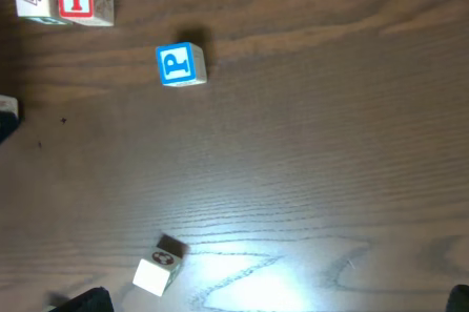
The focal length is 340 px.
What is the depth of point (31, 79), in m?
0.323
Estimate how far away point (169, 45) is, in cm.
27.0
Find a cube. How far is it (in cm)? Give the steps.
Pixel: (180, 58)
Edge pixels: (159, 68), (204, 61)
Apparent span = √((204 − 159)² + (68 − 61)²) = 46 px
Physical span ≈ 3.7 cm
Distance = focal length × physical span / apparent span = 340 × 3.7 / 46 = 27.3 cm
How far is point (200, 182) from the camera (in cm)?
32.5
